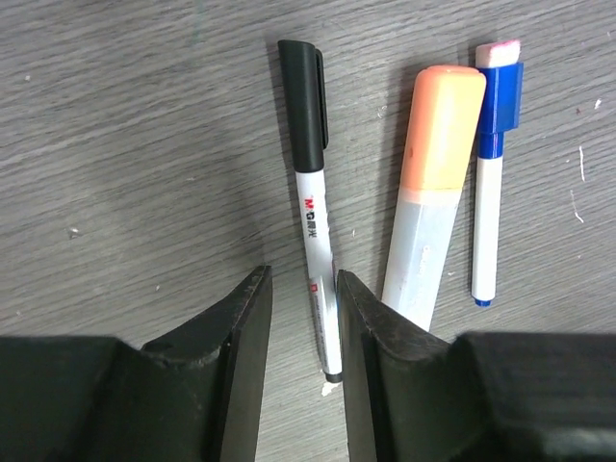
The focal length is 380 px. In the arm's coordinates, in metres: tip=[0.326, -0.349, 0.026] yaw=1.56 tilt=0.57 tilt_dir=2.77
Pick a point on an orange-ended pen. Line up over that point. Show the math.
Orange-ended pen: pixel (448, 93)
Going straight down, the gripper lands at: (299, 269)
Error right in the image ≈ 0.044 m
Error up in the image ≈ 0.067 m
Image right, in the arm's axes = (cos(yaw), sin(yaw)) = (cos(1.56), sin(1.56)) = (0.011, 1.000)
Image up, in the arm's axes = (-sin(yaw), cos(yaw)) = (-1.000, 0.011)
Move = error right × image right + error up × image up = 0.044 × (0.011, 1.000) + 0.067 × (-1.000, 0.011) = (-0.067, 0.045) m
Target = tip + move = (0.326, -0.349) + (-0.067, 0.045) = (0.259, -0.304) m
Length of the move = √((-0.067)² + 0.045²) = 0.081 m
Lined up before the move (within 0.02 m)? 0.081 ≥ 0.02, so no
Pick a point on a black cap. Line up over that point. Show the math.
Black cap: pixel (300, 58)
Going straight down, the gripper lands at: (299, 269)
Error right in the image ≈ -0.003 m
Error up in the image ≈ 0.078 m
Image right, in the arm's axes = (cos(yaw), sin(yaw)) = (cos(1.56), sin(1.56)) = (0.011, 1.000)
Image up, in the arm's axes = (-sin(yaw), cos(yaw)) = (-1.000, 0.011)
Move = error right × image right + error up × image up = -0.003 × (0.011, 1.000) + 0.078 × (-1.000, 0.011) = (-0.078, -0.002) m
Target = tip + move = (0.326, -0.349) + (-0.078, -0.002) = (0.248, -0.351) m
Length of the move = √((-0.078)² + (-0.002)²) = 0.078 m
Lined up before the move (within 0.02 m)? 0.078 ≥ 0.02, so no
